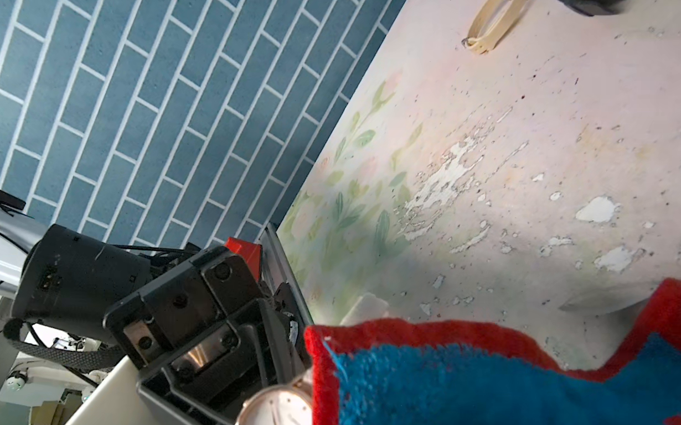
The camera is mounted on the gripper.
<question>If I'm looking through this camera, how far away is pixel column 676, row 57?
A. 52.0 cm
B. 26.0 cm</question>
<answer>B</answer>
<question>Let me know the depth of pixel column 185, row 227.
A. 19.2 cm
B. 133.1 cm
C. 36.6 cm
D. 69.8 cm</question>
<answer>D</answer>
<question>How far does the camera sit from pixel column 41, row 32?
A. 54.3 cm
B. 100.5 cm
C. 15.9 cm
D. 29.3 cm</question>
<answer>A</answer>
